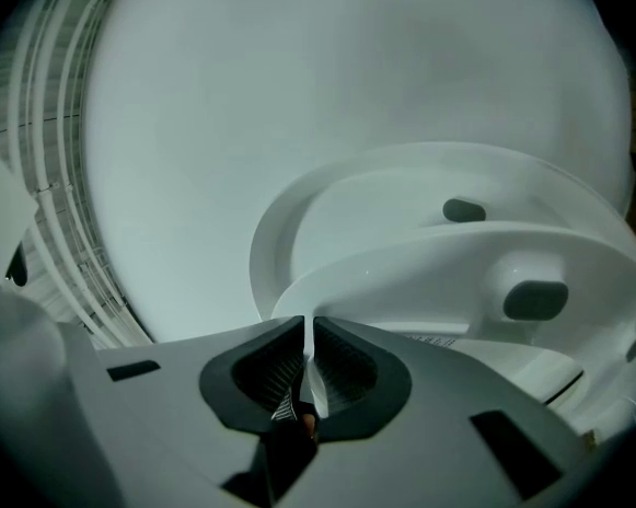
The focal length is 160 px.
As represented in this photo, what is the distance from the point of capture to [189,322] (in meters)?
0.421

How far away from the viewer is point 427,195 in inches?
5.22

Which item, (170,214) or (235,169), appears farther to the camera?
(170,214)

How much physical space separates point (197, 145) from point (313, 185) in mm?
216

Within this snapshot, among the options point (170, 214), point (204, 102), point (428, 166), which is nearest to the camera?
point (428, 166)

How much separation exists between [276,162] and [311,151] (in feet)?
0.153

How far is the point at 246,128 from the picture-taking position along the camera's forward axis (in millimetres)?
171

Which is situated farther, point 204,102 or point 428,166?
point 204,102

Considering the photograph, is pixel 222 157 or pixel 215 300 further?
pixel 215 300

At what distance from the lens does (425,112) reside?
4.39 inches

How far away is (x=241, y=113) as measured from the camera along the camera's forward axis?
6.38 inches

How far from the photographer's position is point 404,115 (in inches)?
4.73

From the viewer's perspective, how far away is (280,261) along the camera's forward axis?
8.86 inches

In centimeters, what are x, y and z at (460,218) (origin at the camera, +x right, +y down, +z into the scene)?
(13.9, -3.2, 13.1)

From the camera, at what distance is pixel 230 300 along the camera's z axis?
0.308 m

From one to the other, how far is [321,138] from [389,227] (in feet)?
0.395

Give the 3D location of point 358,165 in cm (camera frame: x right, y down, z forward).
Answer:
(4.0, -8.6, 14.7)

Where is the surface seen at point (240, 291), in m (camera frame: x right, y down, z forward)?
(-0.143, 0.071, 0.287)

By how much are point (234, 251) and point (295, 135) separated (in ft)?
0.647

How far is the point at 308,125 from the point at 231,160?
0.119 metres

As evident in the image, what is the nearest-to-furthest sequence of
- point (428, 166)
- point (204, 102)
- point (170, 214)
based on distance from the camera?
point (428, 166) → point (204, 102) → point (170, 214)

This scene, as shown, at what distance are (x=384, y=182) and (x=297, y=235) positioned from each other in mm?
118

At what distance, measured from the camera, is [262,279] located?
231mm
